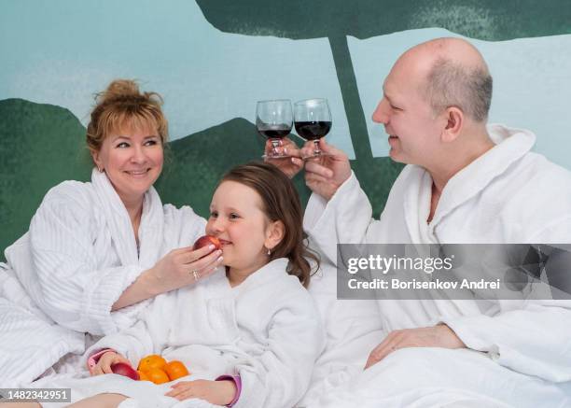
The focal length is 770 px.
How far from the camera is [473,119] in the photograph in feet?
8.18

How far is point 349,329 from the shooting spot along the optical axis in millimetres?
2779

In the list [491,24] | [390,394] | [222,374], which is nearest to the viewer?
[390,394]

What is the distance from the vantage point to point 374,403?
2.02 meters

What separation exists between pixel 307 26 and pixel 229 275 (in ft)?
3.79

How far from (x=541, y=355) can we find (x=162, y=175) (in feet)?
6.02

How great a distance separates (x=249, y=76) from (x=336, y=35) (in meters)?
0.41

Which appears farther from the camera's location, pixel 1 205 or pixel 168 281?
pixel 1 205

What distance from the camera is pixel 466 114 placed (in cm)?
249

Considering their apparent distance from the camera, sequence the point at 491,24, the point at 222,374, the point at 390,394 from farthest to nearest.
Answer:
the point at 491,24 → the point at 222,374 → the point at 390,394

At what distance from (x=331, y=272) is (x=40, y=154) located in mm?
1505

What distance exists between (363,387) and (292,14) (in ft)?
5.81

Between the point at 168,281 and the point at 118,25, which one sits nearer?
the point at 168,281

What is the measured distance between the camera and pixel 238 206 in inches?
104

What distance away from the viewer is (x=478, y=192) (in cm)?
245

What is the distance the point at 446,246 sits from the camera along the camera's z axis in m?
2.53

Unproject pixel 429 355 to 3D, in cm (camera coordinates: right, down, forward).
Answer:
(40, 42, 212)

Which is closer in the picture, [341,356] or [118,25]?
[341,356]

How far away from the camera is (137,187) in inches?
114

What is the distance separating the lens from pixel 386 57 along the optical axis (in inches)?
126

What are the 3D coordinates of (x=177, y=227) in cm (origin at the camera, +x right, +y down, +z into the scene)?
(-43, 9, 304)

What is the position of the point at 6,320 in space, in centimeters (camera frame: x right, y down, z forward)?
(-100, 42, 274)

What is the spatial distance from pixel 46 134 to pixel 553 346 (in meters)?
2.40
